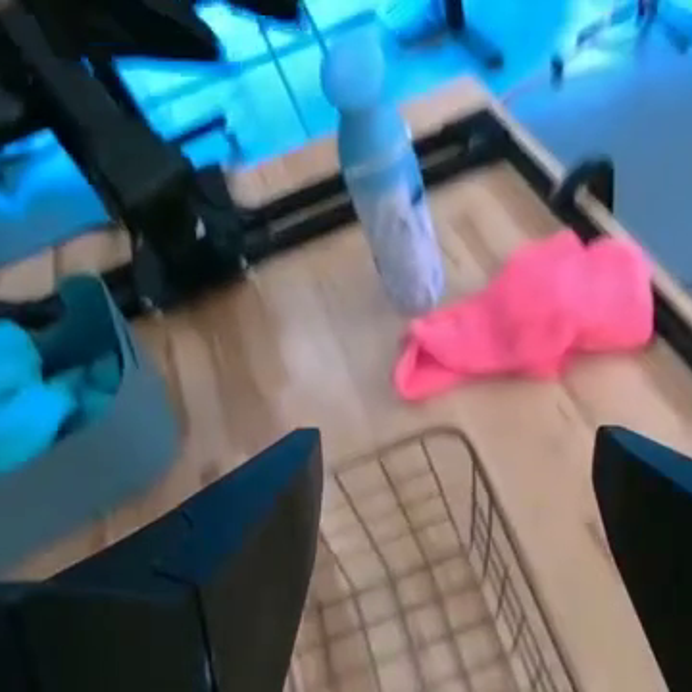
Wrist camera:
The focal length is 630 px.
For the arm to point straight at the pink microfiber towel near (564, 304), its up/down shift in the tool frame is 96 millimetres down.
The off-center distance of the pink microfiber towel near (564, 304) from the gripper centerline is 120 millimetres to the right.
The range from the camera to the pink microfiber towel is 526 millimetres.
